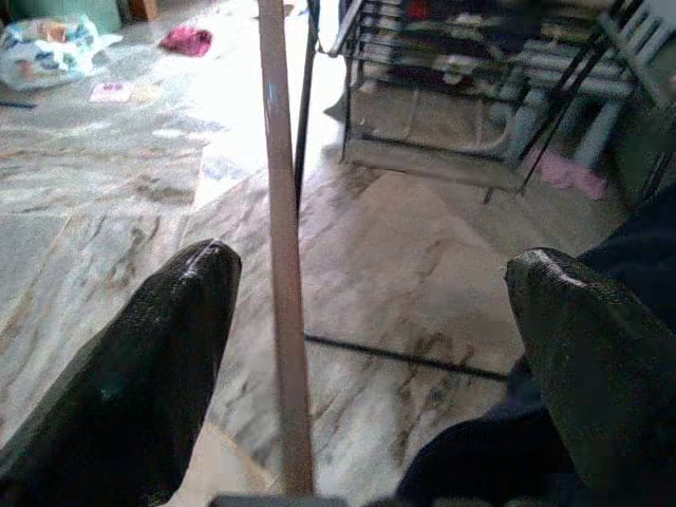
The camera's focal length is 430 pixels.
Estimate how far the spot at (175, 453) lies from the spot at (455, 339) in the physical scene. Answer in a sentence. Answer: I'd say 899 mm.
From where this photo was taken, how far away is the spot at (490, 228)? Answer in a sentence. Answer: The camera is 1130 mm from the spot at (490, 228).
I'd like to know the distance between the spot at (408, 268) and the spot at (490, 228). Answer in a sentence. Answer: The distance is about 277 mm.
How far is the spot at (472, 229) from where the picture was taken? Tell me briefly. Answer: Estimated at 1122 mm.
